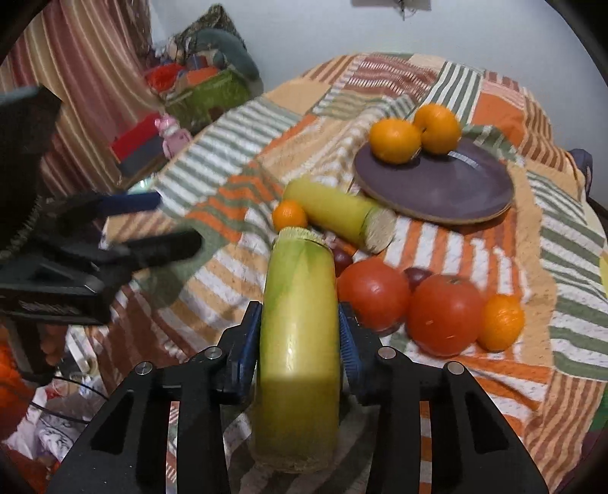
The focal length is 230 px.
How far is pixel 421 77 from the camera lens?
354mm

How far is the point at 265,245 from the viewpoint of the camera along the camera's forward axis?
198 mm

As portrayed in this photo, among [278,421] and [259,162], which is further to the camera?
[259,162]

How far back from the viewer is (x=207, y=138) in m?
0.350

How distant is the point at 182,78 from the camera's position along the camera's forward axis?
99.6 cm

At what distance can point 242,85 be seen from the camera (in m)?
1.293

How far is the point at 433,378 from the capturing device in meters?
0.063

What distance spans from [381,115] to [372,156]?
0.102 metres

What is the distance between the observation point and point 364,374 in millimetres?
68

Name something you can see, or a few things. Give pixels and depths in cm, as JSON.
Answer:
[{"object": "plate", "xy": [455, 194], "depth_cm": 19.4}, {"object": "small orange", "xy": [289, 215], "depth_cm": 19.7}, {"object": "husked corn cob", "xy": [298, 341], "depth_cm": 8.8}, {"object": "quilted patchwork tablecloth", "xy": [228, 160], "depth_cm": 34.0}]

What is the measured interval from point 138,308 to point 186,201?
18.1 cm

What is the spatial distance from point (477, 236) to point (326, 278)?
0.504ft

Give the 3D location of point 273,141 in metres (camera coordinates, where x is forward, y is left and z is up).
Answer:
(0.350, 0.037, 0.178)

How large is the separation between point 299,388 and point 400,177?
0.237 m

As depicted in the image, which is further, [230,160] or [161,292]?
[230,160]

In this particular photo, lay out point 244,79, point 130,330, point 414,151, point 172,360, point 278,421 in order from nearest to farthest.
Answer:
point 278,421, point 172,360, point 130,330, point 414,151, point 244,79

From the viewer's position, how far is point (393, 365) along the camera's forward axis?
0.220ft

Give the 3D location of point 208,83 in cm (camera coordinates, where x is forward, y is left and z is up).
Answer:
(109.2, 54.1, 103.6)
